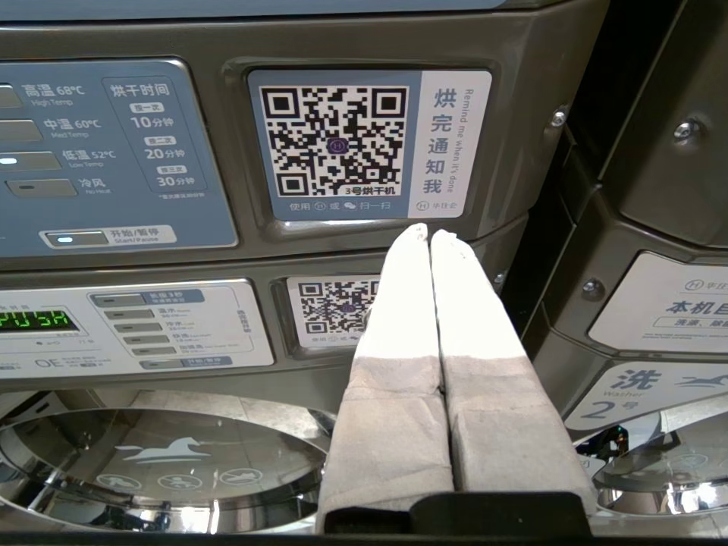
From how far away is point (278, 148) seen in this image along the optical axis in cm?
23.4

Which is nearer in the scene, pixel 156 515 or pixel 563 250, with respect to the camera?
pixel 563 250

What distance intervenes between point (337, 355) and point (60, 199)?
0.22 metres

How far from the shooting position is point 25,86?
19.7 cm

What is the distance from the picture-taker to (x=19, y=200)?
0.782 feet

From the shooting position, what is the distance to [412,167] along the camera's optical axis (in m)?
0.25

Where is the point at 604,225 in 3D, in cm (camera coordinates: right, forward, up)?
(15.9, 31.9, 3.1)

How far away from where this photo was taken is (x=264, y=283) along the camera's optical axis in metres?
0.31

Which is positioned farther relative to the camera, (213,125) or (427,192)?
(427,192)

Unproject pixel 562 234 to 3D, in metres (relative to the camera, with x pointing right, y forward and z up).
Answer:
(0.152, 0.371, 0.029)

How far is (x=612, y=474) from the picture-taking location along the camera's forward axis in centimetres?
68.1

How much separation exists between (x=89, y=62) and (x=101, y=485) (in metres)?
0.62

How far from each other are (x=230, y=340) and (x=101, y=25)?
214 millimetres

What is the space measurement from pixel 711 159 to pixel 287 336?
28.3 cm

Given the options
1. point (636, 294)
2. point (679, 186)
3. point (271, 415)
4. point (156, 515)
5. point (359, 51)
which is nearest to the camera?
point (359, 51)

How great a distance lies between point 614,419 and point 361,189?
408 mm

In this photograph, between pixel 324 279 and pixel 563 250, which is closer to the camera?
pixel 324 279

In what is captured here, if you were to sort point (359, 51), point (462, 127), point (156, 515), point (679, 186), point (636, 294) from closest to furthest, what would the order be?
point (359, 51) → point (462, 127) → point (679, 186) → point (636, 294) → point (156, 515)

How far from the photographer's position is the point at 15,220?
248 millimetres

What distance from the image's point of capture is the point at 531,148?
0.876 ft

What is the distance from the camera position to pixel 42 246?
0.26 meters

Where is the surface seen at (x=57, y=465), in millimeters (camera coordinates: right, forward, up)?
(-374, 612, -236)

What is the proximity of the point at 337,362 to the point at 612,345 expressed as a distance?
223mm
